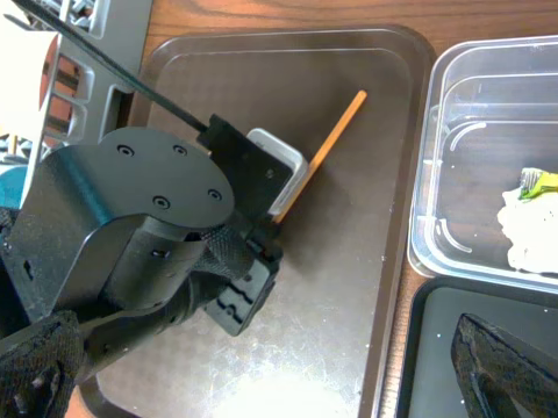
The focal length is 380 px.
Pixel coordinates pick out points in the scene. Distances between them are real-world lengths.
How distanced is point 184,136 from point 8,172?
165 mm

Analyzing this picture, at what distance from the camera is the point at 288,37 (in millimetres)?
365

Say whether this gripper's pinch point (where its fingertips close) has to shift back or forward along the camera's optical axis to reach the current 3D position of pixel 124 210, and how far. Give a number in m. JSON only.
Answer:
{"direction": "forward", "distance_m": 0.021}

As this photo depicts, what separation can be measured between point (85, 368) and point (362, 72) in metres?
0.305

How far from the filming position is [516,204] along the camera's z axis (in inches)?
10.31

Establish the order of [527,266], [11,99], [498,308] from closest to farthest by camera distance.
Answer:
[527,266]
[498,308]
[11,99]

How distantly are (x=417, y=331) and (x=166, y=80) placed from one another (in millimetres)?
350

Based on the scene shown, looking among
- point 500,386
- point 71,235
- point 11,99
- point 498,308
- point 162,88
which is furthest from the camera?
point 162,88

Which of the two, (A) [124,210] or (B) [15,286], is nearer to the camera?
(A) [124,210]

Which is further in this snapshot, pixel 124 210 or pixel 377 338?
pixel 377 338

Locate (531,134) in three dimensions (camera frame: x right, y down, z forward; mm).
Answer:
(184, -55, 282)

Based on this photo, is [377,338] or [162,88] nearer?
[377,338]

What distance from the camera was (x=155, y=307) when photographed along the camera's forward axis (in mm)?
157

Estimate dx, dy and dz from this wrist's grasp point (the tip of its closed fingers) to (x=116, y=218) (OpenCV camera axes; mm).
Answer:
(-45, -31, 18)

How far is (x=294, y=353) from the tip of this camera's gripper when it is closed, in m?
0.241

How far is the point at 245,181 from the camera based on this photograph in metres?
0.222

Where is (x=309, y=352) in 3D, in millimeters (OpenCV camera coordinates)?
(25, 119, 315)

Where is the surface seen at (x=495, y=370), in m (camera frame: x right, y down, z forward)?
(0.041, 0.031, 0.073)

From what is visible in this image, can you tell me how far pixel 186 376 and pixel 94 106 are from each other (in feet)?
0.936

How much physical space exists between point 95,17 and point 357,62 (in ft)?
0.880

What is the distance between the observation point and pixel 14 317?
0.143 m

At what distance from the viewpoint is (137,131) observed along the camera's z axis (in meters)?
0.151

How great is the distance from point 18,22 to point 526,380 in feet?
1.779

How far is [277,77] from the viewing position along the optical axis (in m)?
0.365

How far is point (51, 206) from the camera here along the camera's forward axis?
118 millimetres

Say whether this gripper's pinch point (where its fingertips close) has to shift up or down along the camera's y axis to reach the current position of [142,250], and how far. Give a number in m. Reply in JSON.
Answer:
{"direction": "up", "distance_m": 0.020}

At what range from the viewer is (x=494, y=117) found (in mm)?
292
